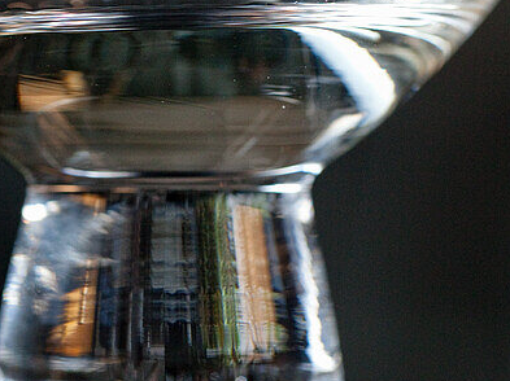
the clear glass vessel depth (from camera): 28 centimetres.
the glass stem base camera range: 28 centimetres.
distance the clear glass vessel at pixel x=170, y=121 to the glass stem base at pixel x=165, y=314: 2 centimetres.
